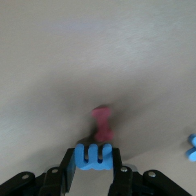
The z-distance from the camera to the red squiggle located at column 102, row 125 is 15.1 centimetres.
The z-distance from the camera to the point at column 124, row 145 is 15.9 centimetres.
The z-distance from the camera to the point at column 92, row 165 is 14.7 centimetres.
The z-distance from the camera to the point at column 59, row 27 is 14.5 centimetres.
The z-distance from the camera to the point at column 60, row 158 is 16.5 centimetres.
